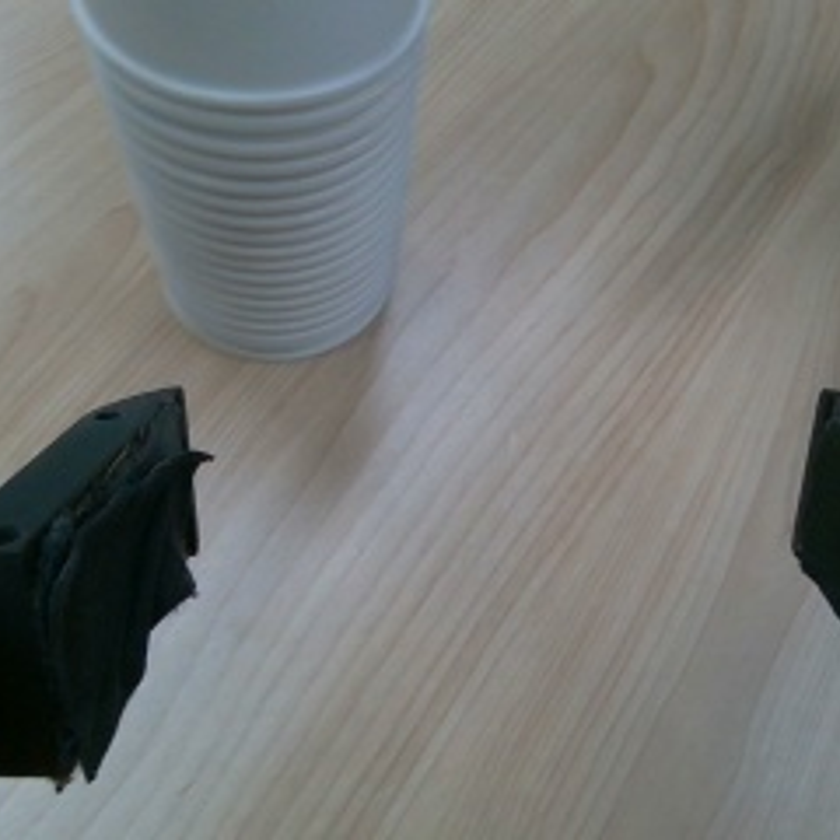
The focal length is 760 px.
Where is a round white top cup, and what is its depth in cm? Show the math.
Location: (232, 54)
Edges: (99, 54), (397, 54)
Size in the image = 397 − 99 = 298 px
True size ≈ 5.7 cm
Depth = focal length × true size / size in the image = 760 × 5.7 / 298 = 14.5 cm
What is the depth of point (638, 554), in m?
0.209
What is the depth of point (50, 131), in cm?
25.5
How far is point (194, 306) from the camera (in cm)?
21.1
